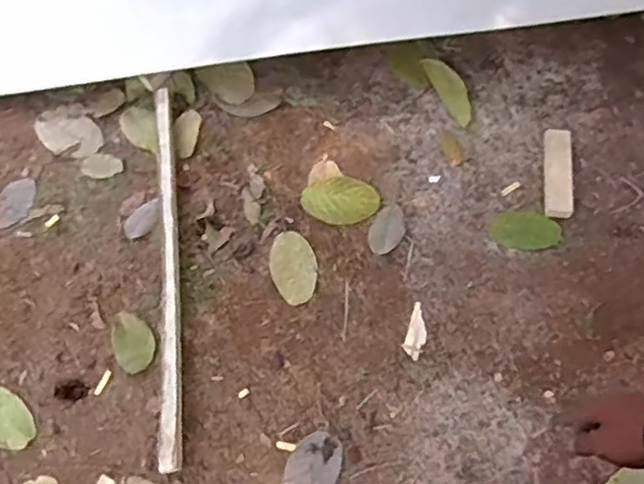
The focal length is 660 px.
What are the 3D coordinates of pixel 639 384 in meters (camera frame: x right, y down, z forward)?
(0.676, 0.304, 1.400)

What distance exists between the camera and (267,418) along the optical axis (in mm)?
1413

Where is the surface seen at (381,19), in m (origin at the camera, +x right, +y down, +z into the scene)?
(0.158, -0.596, 1.759)

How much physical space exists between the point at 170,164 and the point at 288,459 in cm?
75.4

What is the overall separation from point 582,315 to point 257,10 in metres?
1.118

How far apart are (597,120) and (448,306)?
63.1 cm

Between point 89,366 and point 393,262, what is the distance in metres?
0.732

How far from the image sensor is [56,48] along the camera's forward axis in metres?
1.834

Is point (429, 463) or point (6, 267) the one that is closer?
point (429, 463)

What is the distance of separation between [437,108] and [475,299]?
515 mm

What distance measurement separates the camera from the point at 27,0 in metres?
1.902

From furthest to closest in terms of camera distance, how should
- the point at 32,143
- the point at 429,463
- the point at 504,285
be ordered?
1. the point at 32,143
2. the point at 504,285
3. the point at 429,463

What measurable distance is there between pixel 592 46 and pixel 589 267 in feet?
2.020

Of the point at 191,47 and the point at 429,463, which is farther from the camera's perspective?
the point at 191,47

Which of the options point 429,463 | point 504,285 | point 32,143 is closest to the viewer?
point 429,463

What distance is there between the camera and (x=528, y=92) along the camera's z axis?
1.696 meters

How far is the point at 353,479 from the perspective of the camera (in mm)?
1354

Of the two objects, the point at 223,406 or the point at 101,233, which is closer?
the point at 223,406

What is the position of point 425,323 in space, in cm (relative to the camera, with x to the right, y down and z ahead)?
(23.2, 18.2, 147.1)

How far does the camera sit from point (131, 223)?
5.325 ft

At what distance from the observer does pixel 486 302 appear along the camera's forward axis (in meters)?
1.480

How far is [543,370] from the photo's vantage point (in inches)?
55.81

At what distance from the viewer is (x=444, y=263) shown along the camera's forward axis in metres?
1.525
